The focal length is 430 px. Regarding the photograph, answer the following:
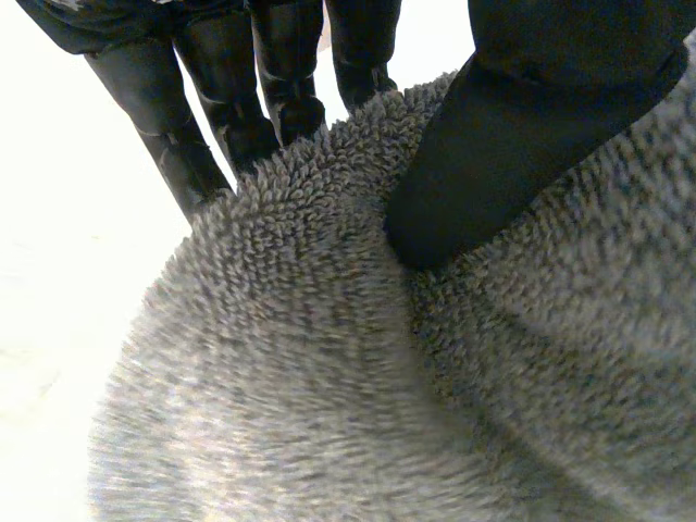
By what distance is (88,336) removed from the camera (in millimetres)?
533

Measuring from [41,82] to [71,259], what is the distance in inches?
9.17

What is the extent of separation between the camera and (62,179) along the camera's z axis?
1.775 ft

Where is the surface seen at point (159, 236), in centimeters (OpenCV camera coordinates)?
(-27.8, -4.1, 62.4)

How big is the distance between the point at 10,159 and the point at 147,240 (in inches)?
7.10

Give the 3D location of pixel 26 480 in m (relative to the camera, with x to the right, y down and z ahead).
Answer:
(-0.308, 0.206, 0.404)

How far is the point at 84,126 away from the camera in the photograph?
572 millimetres

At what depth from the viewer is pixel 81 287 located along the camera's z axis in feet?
1.756

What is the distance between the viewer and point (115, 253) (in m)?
0.575

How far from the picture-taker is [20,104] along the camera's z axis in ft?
1.708

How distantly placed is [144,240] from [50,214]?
0.116 meters

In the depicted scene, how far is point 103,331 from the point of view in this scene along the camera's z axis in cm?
54.5

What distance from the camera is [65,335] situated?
1.688 feet

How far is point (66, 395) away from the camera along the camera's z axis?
1.605ft

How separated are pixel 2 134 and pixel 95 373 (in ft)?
1.001

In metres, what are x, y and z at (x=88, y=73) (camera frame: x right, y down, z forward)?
(-0.363, -0.267, 0.589)

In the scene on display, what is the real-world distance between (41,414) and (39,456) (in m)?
0.075

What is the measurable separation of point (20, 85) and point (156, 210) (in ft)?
0.703
